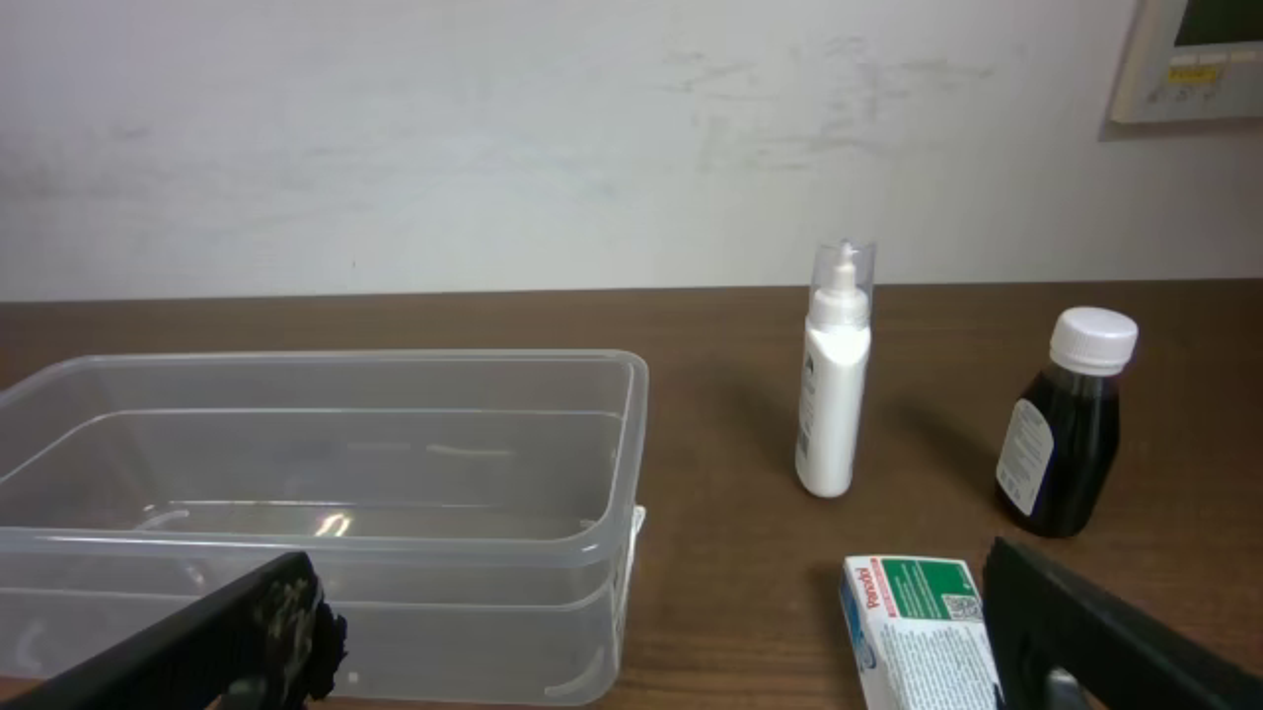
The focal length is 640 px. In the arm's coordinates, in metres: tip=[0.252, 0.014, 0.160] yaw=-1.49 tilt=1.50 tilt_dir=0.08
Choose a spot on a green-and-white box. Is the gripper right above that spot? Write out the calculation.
Green-and-white box: at (924, 628)
Going straight down, the gripper lands: below the picture
Error right in the picture ≈ 0.106 m
Error up in the picture ≈ 0.098 m
Picture right, in the arm's axes = (cos(yaw), sin(yaw)) = (cos(-1.49), sin(-1.49)) = (0.081, -0.997)
Picture up, in the arm's axes = (-sin(yaw), cos(yaw)) = (0.997, 0.081)
Move = error right * picture right + error up * picture up = 0.106 * (0.081, -0.997) + 0.098 * (0.997, 0.081) = (0.106, -0.098) m
Goal = tip + move = (0.252, 0.014) + (0.106, -0.098) = (0.358, -0.084) m
Length of the move = sqrt(0.106^2 + (-0.098)^2) = 0.144 m
Lined up (within 0.02 m)? 0.144 >= 0.02, so no
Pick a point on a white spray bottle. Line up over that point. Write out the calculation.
White spray bottle: at (835, 371)
Going straight down, the gripper lands: below the picture
Error right in the picture ≈ 0.097 m
Error up in the picture ≈ 0.203 m
Picture right, in the arm's axes = (cos(yaw), sin(yaw)) = (cos(-1.49), sin(-1.49)) = (0.081, -0.997)
Picture up, in the arm's axes = (-sin(yaw), cos(yaw)) = (0.997, 0.081)
Move = error right * picture right + error up * picture up = 0.097 * (0.081, -0.997) + 0.203 * (0.997, 0.081) = (0.210, -0.080) m
Goal = tip + move = (0.252, 0.014) + (0.210, -0.080) = (0.462, -0.066) m
Length of the move = sqrt(0.210^2 + (-0.080)^2) = 0.225 m
Lined up before the move (within 0.02 m)? 0.225 >= 0.02, so no
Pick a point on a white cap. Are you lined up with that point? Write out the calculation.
White cap: at (1094, 342)
Going straight down, the gripper lands: below the picture
Error right in the picture ≈ 0.199 m
Error up in the picture ≈ 0.179 m
Picture right, in the arm's axes = (cos(yaw), sin(yaw)) = (cos(-1.49), sin(-1.49)) = (0.081, -0.997)
Picture up, in the arm's axes = (-sin(yaw), cos(yaw)) = (0.997, 0.081)
Move = error right * picture right + error up * picture up = 0.199 * (0.081, -0.997) + 0.179 * (0.997, 0.081) = (0.195, -0.184) m
Goal = tip + move = (0.252, 0.014) + (0.195, -0.184) = (0.447, -0.170) m
Length of the move = sqrt(0.195^2 + (-0.184)^2) = 0.268 m
Lined up (within 0.02 m)? 0.268 >= 0.02, so no
